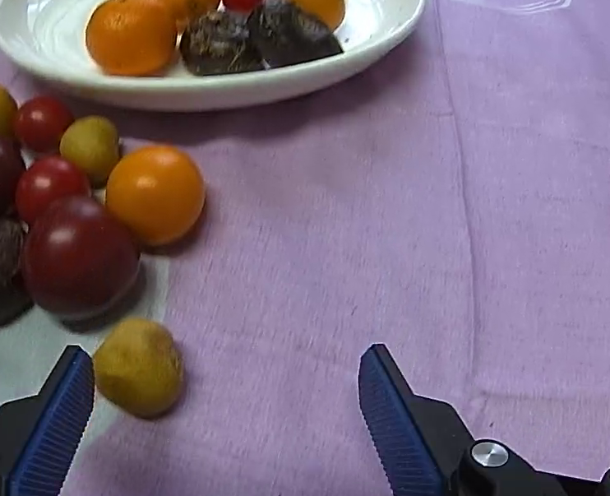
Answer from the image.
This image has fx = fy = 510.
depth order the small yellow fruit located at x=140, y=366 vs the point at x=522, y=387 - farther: point at x=522, y=387
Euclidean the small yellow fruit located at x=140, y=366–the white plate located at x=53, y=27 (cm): 23.8
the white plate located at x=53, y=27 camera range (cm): 25.9
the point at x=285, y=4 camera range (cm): 21.2
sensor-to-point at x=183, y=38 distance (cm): 22.3
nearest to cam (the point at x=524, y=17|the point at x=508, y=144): point at x=508, y=144
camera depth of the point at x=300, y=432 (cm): 13.9
